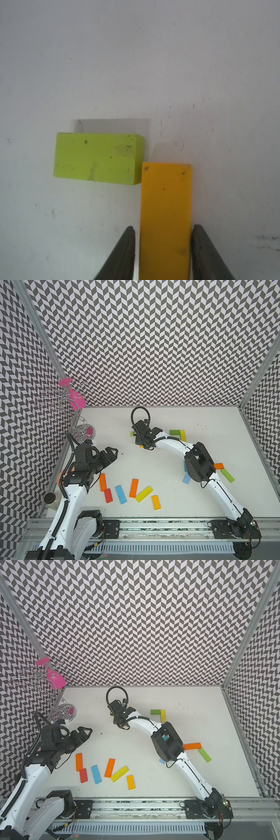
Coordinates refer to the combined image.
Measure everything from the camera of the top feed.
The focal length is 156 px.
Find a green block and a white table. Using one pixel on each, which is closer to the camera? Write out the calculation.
Green block: pixel (97, 158), depth ≈ 9.5 cm
White table: pixel (17, 72), depth ≈ 13.6 cm
Comparison: 9.5 < 13.6
Answer: green block
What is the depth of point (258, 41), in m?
0.091
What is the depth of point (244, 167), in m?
0.088
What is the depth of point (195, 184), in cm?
9.3
